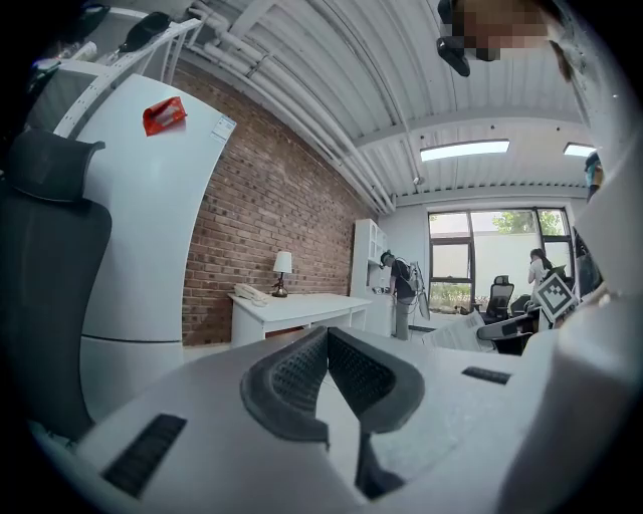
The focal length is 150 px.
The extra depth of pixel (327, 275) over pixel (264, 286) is 0.67 m.
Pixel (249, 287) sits 0.93 m from the camera.
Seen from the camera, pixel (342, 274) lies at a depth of 2.17 m.
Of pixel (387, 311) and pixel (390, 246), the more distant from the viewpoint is pixel (390, 246).
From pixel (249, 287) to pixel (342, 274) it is 1.45 m.
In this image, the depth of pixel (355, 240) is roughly 2.32 m.
